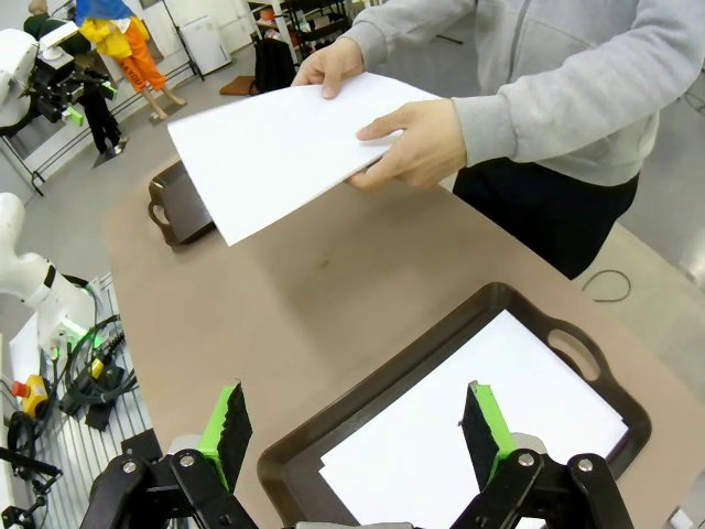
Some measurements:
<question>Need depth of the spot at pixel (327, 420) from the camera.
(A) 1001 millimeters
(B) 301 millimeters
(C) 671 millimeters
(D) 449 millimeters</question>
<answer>(D) 449 millimeters</answer>
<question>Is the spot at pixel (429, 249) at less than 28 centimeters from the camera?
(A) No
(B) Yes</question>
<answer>(A) No</answer>
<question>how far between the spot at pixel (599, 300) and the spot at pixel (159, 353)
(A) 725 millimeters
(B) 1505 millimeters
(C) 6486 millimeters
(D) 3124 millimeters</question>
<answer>(B) 1505 millimeters</answer>
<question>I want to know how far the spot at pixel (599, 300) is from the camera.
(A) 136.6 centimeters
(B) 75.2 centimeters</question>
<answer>(A) 136.6 centimeters</answer>
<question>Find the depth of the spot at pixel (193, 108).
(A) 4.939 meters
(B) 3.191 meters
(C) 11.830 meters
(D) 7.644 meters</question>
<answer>(B) 3.191 meters</answer>
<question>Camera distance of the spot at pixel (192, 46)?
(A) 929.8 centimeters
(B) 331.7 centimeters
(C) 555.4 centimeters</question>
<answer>(B) 331.7 centimeters</answer>
